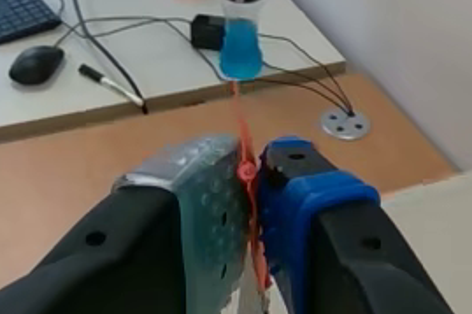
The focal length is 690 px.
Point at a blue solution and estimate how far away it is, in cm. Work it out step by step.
Location: (243, 62)
Endpoints: (241, 20), (241, 79)
Span in the image = 79 - 20 = 59 px
Actual span ≈ 9.2 cm
Depth = focal length × actual span / span in the image = 690 × 9.2 / 59 = 107.6 cm
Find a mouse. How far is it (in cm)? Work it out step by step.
Location: (39, 62)
Endpoints: (11, 65), (58, 65)
Span in the image = 58 - 11 = 47 px
Actual span ≈ 6.7 cm
Depth = focal length × actual span / span in the image = 690 × 6.7 / 47 = 98.4 cm
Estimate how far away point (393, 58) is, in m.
1.052
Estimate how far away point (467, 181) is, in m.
0.615
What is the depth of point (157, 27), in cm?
117.1
